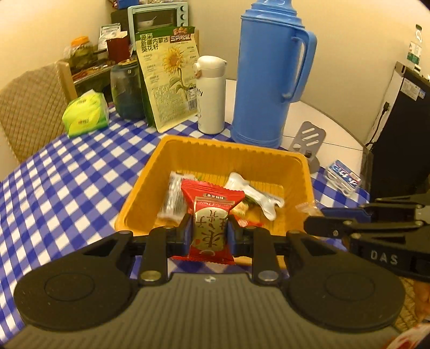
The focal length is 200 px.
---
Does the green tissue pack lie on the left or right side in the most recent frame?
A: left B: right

A

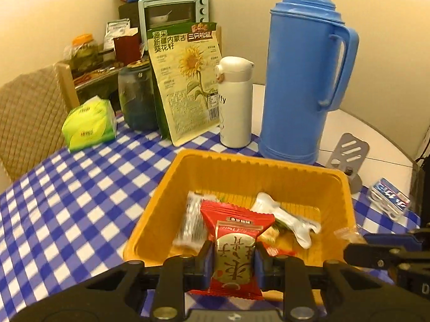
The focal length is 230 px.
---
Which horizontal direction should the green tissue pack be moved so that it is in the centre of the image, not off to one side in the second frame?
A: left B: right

B

